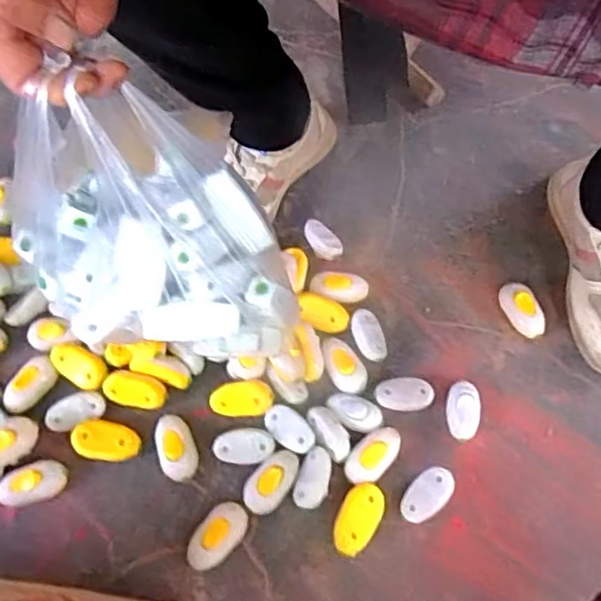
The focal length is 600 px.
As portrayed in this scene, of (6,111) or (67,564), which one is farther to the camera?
(6,111)

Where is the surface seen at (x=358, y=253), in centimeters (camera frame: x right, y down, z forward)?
(6.4, -5.2, 65.7)

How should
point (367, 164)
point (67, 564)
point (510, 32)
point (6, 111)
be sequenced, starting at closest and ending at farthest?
point (510, 32), point (67, 564), point (367, 164), point (6, 111)

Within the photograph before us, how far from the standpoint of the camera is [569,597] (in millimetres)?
501

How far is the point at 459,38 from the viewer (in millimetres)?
286

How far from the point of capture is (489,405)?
1.884 ft

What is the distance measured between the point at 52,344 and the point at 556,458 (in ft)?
1.63

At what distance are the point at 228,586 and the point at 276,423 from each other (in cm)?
14.3

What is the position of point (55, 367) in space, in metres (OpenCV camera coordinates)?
(-0.239, 0.065, 0.604)

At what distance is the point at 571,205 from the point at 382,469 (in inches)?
12.87

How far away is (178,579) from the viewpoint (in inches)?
21.05

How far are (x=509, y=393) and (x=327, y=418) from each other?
17.8cm

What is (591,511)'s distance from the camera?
1.726 ft

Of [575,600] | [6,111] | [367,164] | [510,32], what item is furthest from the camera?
[6,111]

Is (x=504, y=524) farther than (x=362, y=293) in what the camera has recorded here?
No

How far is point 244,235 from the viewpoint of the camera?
390mm

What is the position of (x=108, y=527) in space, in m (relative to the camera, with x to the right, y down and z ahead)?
(-0.174, 0.206, 0.565)

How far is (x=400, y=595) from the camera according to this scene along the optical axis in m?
0.51

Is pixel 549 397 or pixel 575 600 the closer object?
pixel 575 600

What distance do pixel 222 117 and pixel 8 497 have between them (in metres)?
0.40

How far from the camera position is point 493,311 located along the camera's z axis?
2.014ft

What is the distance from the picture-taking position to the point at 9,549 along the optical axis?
565 mm

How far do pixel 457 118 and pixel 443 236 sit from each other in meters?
0.17
